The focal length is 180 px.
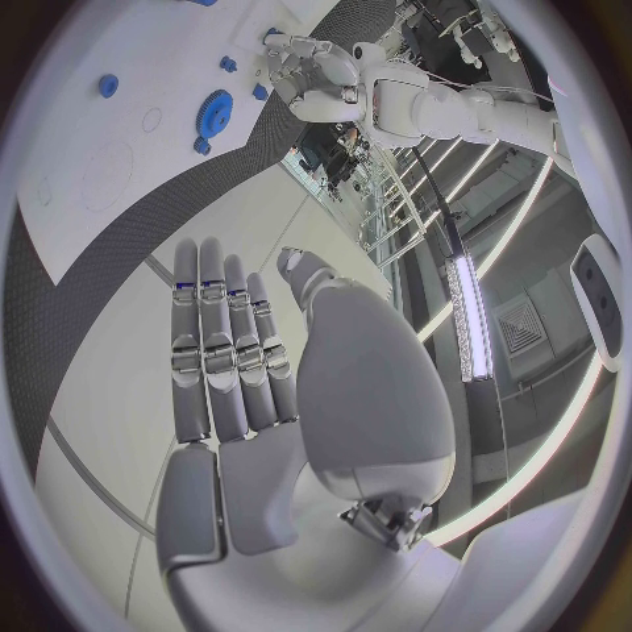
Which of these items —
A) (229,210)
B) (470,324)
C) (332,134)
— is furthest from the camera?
(332,134)

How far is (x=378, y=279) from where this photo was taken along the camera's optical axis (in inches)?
56.01

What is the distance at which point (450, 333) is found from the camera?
6.824 feet

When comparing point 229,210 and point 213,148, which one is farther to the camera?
point 229,210

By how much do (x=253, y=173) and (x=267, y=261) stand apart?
2.541 feet

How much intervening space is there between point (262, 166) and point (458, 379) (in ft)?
8.720

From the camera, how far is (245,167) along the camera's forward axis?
0.408 metres

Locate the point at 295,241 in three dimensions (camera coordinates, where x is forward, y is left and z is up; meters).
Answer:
(1.289, 0.108, 0.444)

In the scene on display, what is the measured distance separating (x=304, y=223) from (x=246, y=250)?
467mm

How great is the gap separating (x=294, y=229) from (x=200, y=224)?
68.5 centimetres

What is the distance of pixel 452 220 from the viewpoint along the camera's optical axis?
1.807 ft

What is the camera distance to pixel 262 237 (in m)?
1.241

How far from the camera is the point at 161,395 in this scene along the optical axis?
792 millimetres

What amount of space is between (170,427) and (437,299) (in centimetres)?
321.0

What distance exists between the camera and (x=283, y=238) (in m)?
1.289

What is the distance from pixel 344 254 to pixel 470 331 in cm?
102.9

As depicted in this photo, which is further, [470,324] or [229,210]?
[229,210]

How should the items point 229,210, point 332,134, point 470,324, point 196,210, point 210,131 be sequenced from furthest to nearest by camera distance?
point 332,134 → point 229,210 → point 470,324 → point 196,210 → point 210,131

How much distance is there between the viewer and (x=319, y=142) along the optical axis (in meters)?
1.510

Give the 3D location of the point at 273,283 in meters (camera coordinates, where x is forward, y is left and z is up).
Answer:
(1.262, 0.265, 0.184)

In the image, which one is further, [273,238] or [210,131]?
[273,238]

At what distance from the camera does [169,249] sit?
84.1 centimetres

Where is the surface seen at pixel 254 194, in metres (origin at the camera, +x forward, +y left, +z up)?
(1.196, 0.419, 0.737)
